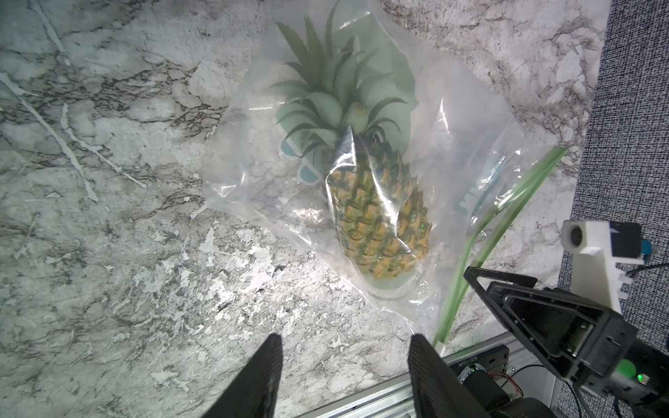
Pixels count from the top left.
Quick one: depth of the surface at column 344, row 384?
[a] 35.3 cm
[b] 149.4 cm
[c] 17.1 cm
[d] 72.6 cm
[a] 35.3 cm
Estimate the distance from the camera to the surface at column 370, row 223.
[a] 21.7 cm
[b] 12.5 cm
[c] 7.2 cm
[a] 21.7 cm
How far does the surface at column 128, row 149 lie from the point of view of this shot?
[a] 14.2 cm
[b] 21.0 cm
[b] 21.0 cm
